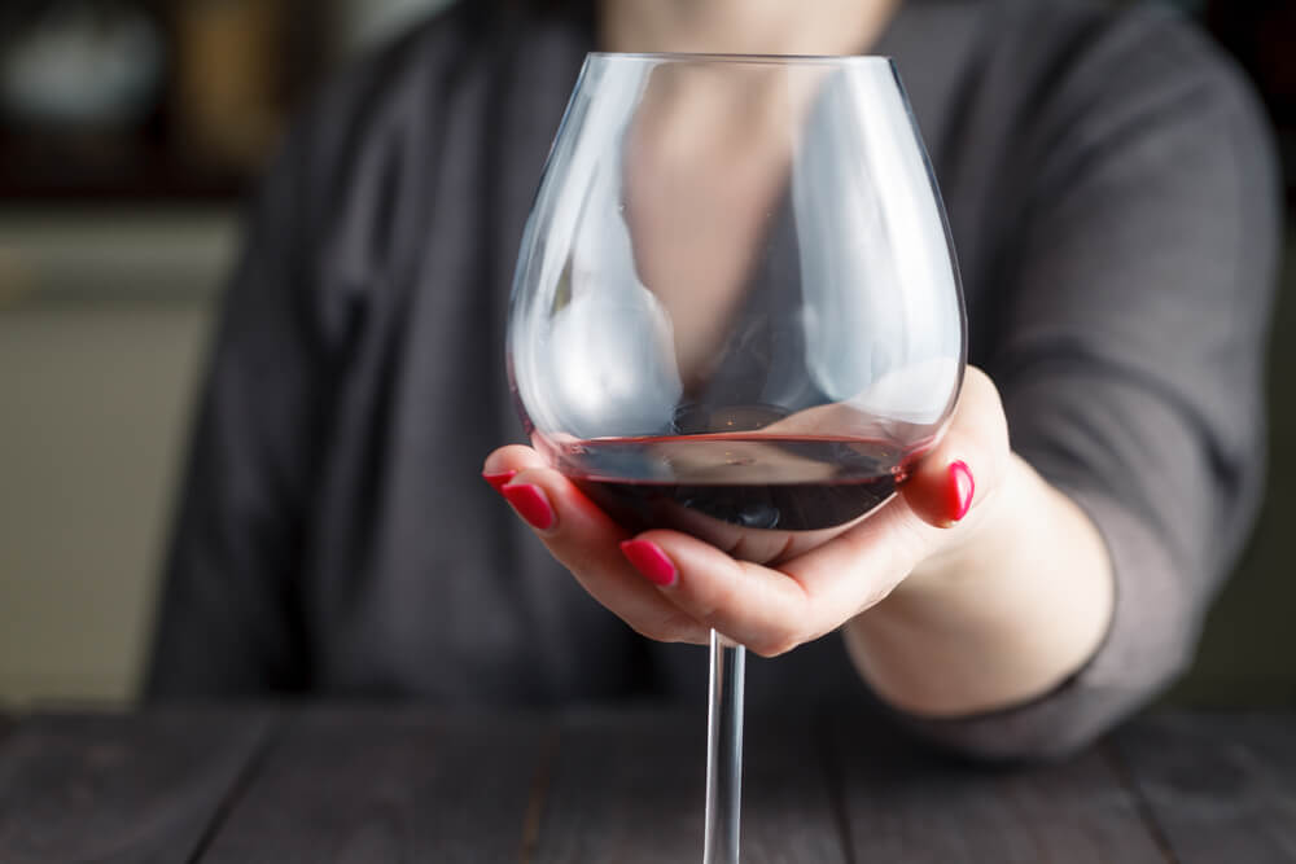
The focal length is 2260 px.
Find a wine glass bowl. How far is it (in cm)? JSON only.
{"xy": [738, 292], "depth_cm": 52.4}
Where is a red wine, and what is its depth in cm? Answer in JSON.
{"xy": [735, 479], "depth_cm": 52.9}
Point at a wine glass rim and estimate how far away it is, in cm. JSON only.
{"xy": [743, 58], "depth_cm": 50.4}
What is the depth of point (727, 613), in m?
0.519
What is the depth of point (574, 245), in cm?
52.9
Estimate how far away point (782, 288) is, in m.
0.523
